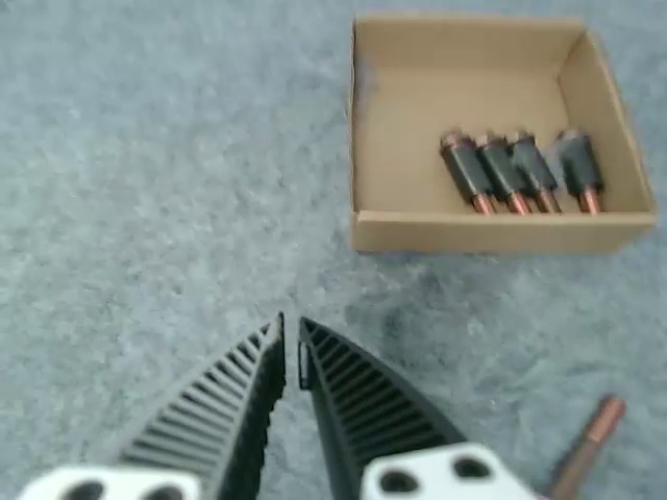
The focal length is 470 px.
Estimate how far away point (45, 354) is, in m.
0.23
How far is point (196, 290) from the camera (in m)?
0.24
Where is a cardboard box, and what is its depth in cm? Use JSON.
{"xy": [500, 232], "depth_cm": 23.1}
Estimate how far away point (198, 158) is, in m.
0.28
